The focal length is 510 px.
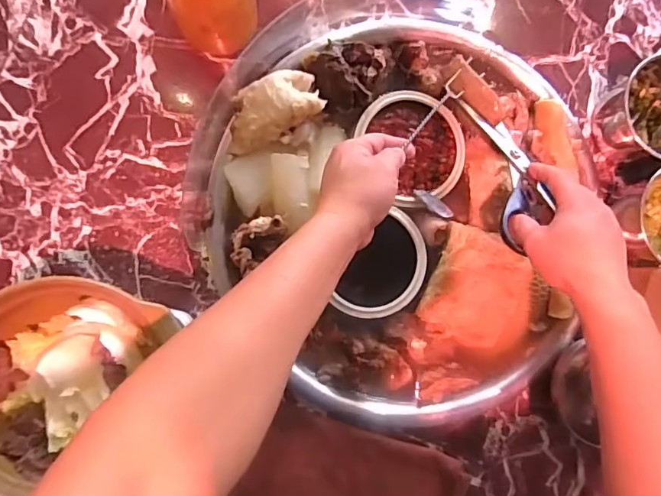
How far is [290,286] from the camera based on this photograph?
37.7 cm

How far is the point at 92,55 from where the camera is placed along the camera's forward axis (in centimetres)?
54.3

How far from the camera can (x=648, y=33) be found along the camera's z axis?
59.7cm

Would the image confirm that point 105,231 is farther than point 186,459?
Yes

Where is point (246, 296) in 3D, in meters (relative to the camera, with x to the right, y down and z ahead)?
(-0.058, 0.034, 0.364)

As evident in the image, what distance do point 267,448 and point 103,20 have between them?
0.475 meters

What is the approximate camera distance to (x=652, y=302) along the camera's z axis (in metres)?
0.494

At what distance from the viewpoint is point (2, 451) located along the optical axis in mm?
451

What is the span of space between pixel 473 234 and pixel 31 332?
431 millimetres

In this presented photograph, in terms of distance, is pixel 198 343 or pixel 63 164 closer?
pixel 198 343

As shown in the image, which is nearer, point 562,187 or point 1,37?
point 562,187

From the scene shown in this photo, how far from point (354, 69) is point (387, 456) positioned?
0.416 metres

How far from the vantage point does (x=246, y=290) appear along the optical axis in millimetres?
368

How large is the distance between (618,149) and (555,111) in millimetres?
98

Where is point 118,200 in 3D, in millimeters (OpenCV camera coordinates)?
(-214, -49, 537)

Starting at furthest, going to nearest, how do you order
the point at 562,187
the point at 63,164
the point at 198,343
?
the point at 63,164 > the point at 562,187 > the point at 198,343

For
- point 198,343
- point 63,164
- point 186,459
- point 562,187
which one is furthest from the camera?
point 63,164

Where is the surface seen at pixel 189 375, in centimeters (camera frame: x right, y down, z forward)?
(-8.6, 7.9, 32.2)

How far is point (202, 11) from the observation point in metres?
0.464

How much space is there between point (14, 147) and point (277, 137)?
0.262 m

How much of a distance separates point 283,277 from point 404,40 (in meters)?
0.341

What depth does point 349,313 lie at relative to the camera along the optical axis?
530 millimetres

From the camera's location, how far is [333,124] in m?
0.556
